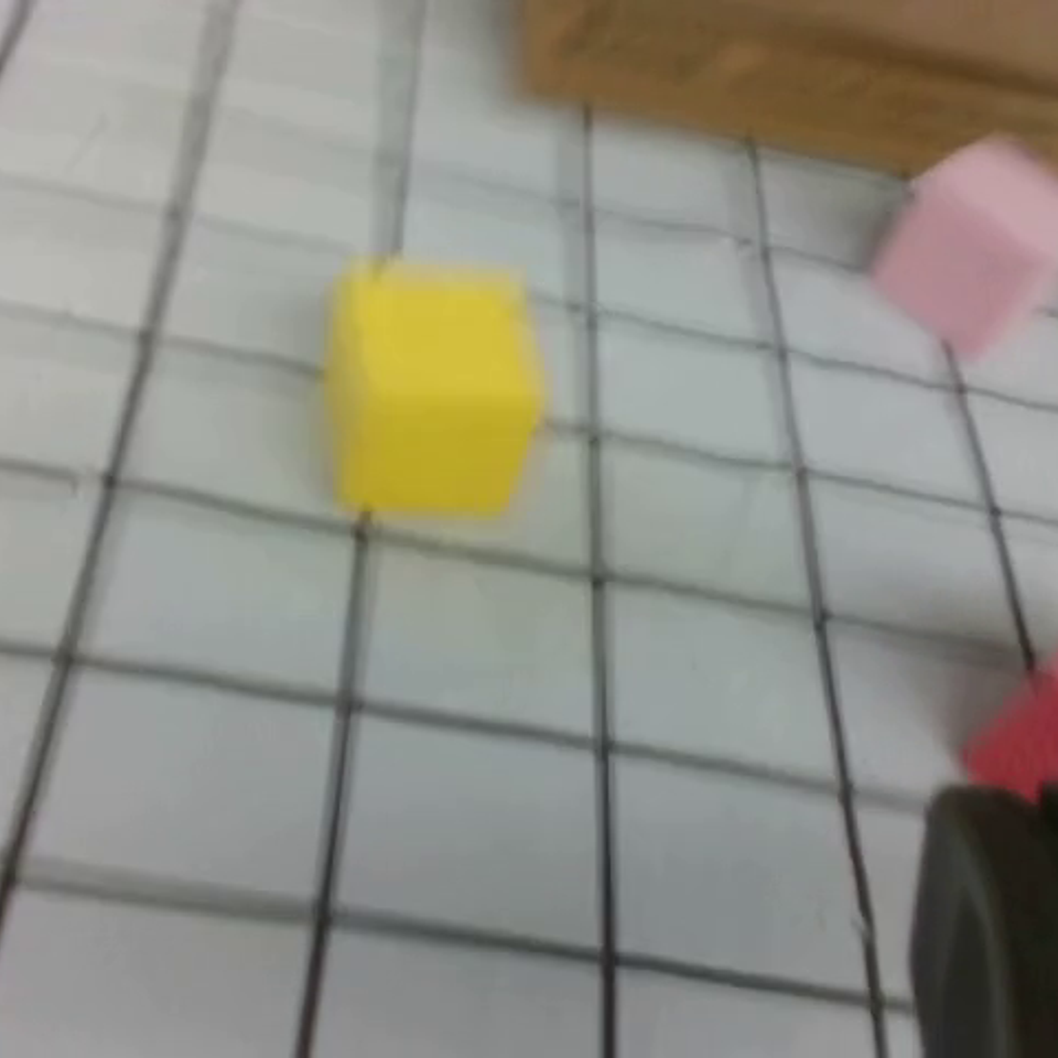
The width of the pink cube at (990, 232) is 41mm.
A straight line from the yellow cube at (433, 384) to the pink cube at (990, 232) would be 166mm long.
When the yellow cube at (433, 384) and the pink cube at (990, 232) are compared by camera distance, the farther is the pink cube.
